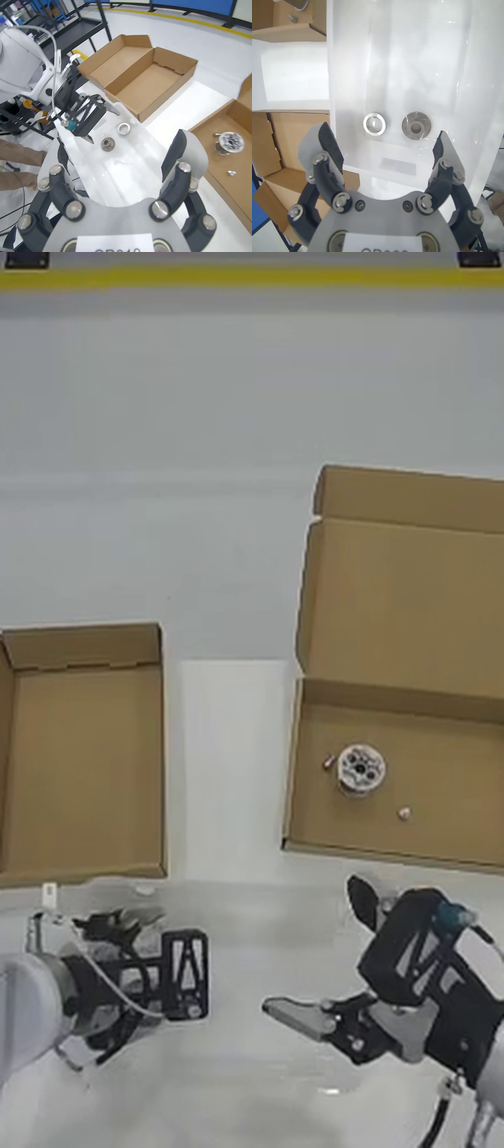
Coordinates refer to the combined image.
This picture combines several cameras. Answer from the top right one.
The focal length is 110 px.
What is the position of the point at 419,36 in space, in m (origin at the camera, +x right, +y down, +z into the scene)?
(0.071, -0.153, 0.188)

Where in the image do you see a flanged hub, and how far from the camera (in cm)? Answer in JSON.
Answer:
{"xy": [416, 126], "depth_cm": 21.0}

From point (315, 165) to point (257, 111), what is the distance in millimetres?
377

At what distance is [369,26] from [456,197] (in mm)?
276

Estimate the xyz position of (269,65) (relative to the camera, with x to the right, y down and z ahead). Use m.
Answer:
(-0.288, -0.161, 0.284)

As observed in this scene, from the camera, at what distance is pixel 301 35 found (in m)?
0.21

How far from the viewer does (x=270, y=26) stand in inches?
9.73

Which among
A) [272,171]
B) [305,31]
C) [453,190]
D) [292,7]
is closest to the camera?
[453,190]

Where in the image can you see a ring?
(374, 124)

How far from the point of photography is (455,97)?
196mm

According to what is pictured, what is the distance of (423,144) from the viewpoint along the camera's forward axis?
0.23 meters

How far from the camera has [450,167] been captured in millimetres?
80

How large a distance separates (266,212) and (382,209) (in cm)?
52.0

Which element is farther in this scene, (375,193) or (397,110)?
(375,193)

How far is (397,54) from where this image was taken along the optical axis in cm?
20.5

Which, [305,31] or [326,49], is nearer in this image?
[305,31]

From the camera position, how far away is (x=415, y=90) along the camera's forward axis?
0.695 feet

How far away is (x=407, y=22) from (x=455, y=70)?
11.5cm

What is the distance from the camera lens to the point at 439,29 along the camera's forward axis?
178 mm

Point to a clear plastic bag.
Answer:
(419, 71)
